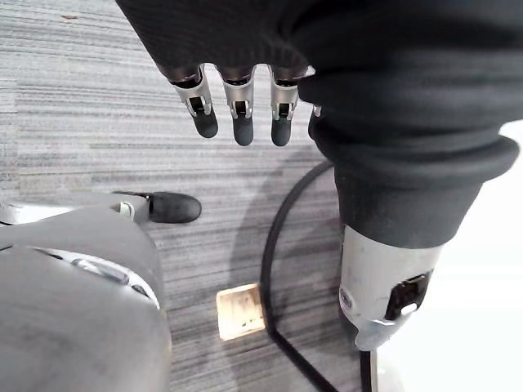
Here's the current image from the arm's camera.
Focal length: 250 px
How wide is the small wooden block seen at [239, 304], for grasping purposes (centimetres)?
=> 10.4 cm
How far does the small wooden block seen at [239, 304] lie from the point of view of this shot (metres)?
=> 0.590 m
